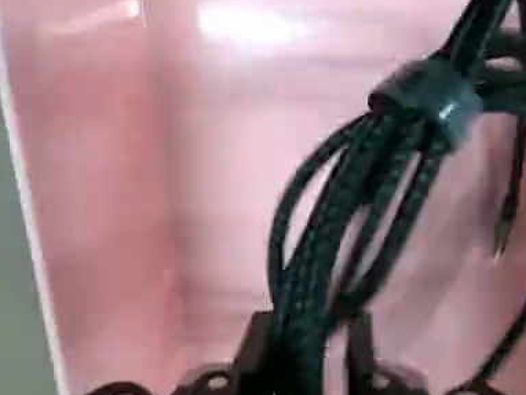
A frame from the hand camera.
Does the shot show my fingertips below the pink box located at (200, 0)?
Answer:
Yes.
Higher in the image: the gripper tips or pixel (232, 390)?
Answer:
In the image, the gripper tips appear higher than pixel (232, 390).
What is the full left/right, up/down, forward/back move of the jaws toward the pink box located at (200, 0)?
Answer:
5.9 centimeters left, 11.5 centimeters up and 10.4 centimeters forward in the hand's frame.
